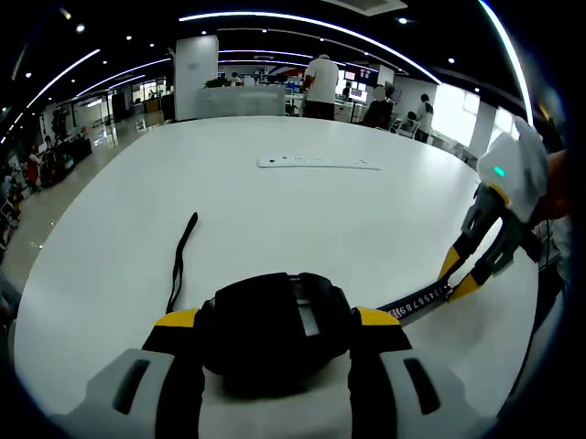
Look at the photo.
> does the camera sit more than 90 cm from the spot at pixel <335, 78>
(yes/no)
Yes
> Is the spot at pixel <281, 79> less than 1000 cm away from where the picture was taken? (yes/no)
Yes
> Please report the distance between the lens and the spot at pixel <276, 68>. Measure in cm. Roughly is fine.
460 cm
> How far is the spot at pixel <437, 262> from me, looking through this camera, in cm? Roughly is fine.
20 cm
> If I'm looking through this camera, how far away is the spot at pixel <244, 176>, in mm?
318 mm
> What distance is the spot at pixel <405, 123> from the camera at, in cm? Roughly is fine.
302 cm
